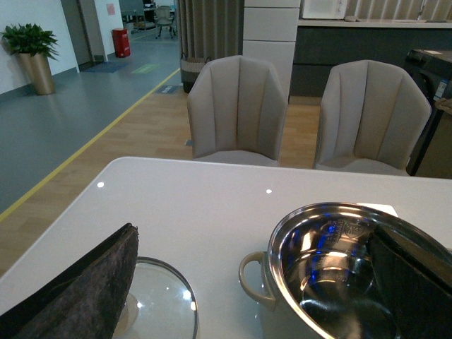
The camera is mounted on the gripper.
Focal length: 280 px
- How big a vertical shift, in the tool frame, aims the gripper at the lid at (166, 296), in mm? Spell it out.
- Down by three hundred thirty-four millimetres.
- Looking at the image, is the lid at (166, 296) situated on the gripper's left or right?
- Left.
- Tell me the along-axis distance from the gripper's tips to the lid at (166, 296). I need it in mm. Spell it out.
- Two hundred twenty-two millimetres.
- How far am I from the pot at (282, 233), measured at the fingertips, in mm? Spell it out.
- Three hundred five millimetres.
